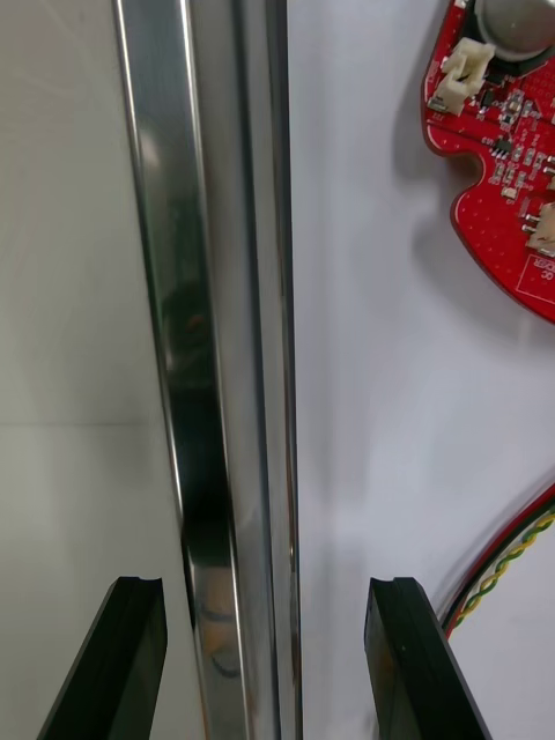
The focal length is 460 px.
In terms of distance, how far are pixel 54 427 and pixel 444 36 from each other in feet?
0.393

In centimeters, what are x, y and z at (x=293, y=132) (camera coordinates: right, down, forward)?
(0.5, -4.8, 9.1)

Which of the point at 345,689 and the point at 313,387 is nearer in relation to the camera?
the point at 313,387

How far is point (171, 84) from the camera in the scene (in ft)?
0.211

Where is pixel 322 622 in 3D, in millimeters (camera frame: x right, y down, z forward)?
(16, 75, 134)

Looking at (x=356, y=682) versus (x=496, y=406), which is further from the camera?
(x=356, y=682)

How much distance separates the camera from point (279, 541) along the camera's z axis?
0.115 m

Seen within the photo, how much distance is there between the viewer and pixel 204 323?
76 millimetres

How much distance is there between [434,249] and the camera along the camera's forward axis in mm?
98

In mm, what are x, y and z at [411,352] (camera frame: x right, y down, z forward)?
(33, -4, 106)

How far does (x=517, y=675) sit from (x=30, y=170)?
19.2 cm

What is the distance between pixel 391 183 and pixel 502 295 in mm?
35

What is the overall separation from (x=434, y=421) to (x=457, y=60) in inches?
2.92

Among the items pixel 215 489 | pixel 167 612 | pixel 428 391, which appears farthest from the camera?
pixel 167 612

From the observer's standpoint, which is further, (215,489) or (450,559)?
(450,559)

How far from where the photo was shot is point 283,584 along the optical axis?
0.401ft

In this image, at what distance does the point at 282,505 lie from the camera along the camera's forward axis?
114 millimetres

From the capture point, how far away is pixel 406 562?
0.125 metres

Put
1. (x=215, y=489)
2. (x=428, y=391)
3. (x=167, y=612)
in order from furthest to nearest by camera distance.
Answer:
(x=167, y=612)
(x=428, y=391)
(x=215, y=489)

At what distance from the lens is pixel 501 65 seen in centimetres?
7.8

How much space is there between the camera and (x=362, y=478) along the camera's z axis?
0.117m

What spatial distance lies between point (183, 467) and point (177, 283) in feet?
0.112

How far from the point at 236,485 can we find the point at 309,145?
0.070 m
